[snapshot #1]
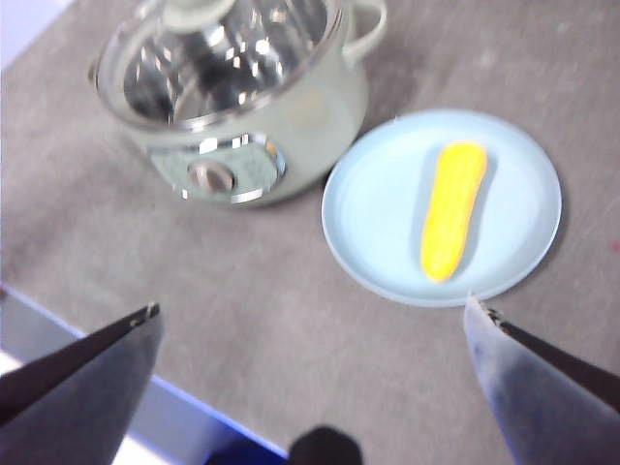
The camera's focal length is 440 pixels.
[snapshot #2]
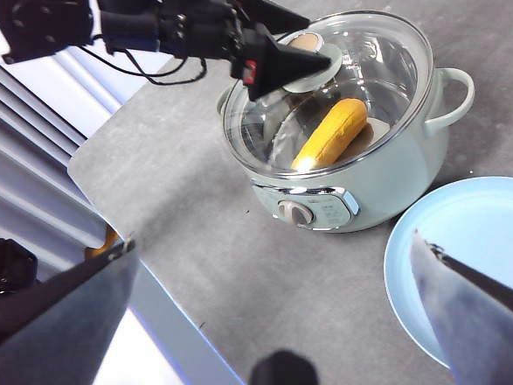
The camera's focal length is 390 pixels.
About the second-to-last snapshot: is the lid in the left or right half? left
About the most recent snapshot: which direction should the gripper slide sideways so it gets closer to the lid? right
